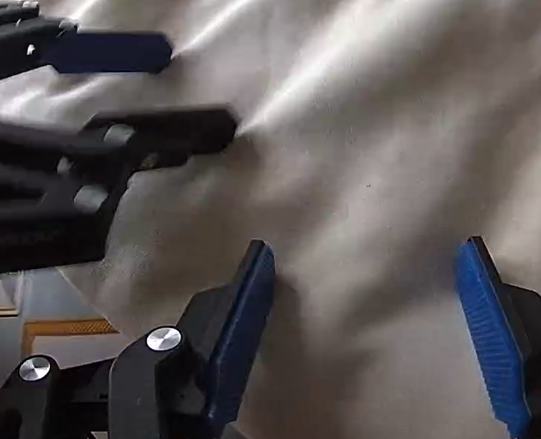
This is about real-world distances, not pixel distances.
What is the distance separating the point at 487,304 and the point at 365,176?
0.177ft

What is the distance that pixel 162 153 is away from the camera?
5.48 inches

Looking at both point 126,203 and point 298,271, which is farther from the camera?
point 126,203

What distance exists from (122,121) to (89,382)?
0.257 feet

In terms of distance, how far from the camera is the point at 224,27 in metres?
0.178

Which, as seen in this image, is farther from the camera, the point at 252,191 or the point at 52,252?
the point at 252,191

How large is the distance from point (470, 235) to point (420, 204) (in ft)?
0.053

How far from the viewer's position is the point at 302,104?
14.3 centimetres

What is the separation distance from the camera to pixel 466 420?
3.74 inches

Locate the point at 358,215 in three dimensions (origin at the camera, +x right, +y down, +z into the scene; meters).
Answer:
(0.024, -0.001, 0.125)

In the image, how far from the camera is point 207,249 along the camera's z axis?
0.456 feet

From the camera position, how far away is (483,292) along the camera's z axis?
92 millimetres

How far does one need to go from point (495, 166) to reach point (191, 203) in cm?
9.3

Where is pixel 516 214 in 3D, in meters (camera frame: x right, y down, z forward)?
(0.065, 0.000, 0.112)

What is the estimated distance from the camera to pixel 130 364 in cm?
7.8

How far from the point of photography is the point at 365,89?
0.135 m

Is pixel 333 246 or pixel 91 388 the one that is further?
pixel 333 246

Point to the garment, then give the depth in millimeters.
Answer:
[518, 95], 120 millimeters
